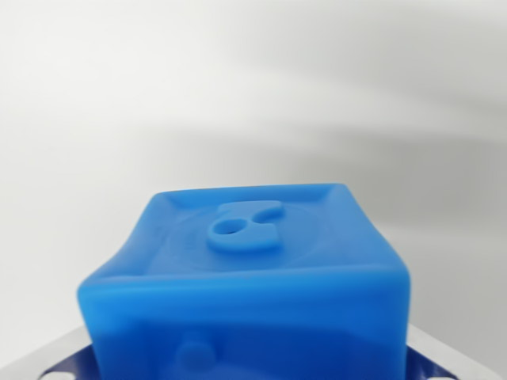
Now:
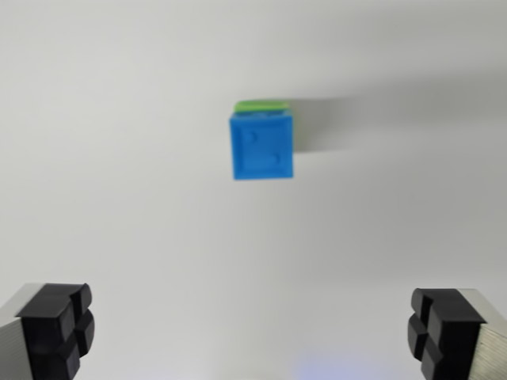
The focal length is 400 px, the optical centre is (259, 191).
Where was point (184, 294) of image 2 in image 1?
out of view
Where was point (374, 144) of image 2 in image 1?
[445, 327]
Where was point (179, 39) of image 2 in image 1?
[203, 94]
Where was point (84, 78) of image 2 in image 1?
[24, 107]
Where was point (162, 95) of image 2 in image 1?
[149, 170]
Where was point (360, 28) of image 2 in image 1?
[488, 164]
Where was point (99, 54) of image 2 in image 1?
[61, 77]
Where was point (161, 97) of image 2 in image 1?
[145, 173]
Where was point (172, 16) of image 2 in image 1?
[202, 55]
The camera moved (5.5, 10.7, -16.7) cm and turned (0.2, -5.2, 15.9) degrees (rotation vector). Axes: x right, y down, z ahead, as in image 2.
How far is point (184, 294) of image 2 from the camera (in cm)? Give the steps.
Same point in image 1: out of view, so can't triangulate
Depth: about 50.1 cm
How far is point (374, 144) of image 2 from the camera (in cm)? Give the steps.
Same point in image 1: (445, 327)
Lens distortion: small
With the camera's turn undone = (445, 327) rotated by (-0.2, 5.2, -15.9) degrees = (524, 271)
Shift in x = 524 - 374 = 150 px
Pixels from centre = 524 - 259 = 265 px
Depth = (focal length * move right - pixels from centre * move ahead) / shift = (400 * 5.5 - 265 * (-16.7)) / 150 = (2200 - (-4425.5)) / 150 = 6625.5 / 150 = 44.2 cm
